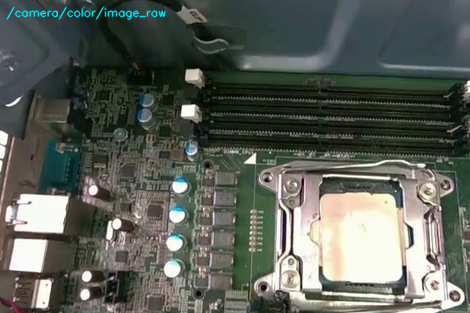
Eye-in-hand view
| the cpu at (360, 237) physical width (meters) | 0.041 |
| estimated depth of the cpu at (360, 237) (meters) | 0.170 |
